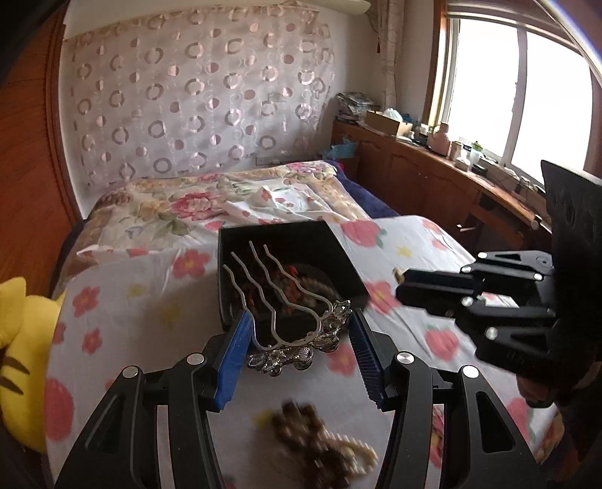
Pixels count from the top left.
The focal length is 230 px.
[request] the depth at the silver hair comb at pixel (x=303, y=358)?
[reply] 4.3 inches.
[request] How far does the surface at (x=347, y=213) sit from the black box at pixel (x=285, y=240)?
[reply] 28.8 inches.
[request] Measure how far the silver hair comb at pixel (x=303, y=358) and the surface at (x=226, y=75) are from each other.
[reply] 78.3 inches.
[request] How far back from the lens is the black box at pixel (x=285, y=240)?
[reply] 10.9 inches.
